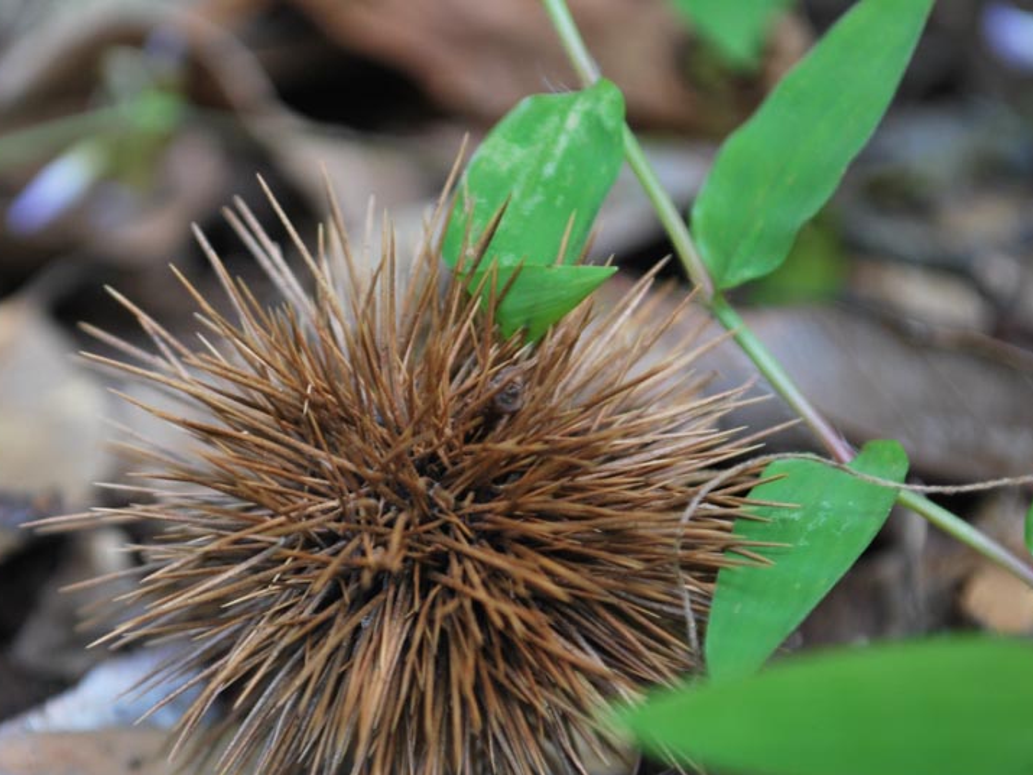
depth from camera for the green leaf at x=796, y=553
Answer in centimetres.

19.8 cm

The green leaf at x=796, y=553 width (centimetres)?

1.2 cm

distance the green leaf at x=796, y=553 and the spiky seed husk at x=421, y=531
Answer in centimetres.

3.9 cm

